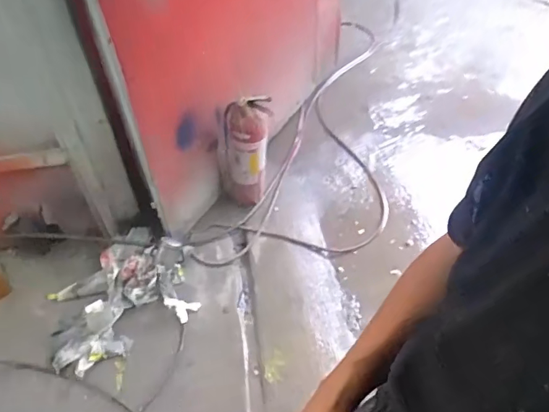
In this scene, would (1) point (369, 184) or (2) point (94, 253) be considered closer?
(2) point (94, 253)

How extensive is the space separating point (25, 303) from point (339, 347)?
1.011m

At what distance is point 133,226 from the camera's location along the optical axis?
1534 mm

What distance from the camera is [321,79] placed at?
1.999 metres

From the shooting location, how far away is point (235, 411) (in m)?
1.329

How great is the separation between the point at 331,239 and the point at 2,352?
1.162 m

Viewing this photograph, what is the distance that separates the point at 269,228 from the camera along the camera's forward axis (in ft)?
5.474

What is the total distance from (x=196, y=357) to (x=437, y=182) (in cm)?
115.3

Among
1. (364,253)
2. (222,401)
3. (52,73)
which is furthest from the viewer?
(364,253)

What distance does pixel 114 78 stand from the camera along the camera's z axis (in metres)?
1.138

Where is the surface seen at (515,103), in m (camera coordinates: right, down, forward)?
(1.073, -0.456, 2.078)

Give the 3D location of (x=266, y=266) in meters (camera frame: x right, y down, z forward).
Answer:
(-0.028, 0.211, 1.592)

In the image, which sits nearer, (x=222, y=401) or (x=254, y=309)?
(x=222, y=401)

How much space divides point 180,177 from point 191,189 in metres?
0.067

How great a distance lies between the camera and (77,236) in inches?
58.24

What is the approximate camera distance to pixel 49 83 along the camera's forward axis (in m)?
1.125

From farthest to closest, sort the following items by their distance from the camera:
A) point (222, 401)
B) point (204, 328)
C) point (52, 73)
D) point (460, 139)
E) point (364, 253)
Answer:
1. point (460, 139)
2. point (364, 253)
3. point (204, 328)
4. point (222, 401)
5. point (52, 73)

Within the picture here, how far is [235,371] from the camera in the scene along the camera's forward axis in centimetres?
139.3

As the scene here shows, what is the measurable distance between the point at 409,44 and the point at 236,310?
59.44 inches

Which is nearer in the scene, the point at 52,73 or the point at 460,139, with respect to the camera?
the point at 52,73

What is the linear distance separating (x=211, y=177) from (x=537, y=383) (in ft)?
4.262

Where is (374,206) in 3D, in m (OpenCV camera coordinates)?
(0.387, 0.001, 1.778)

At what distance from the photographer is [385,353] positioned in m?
0.442
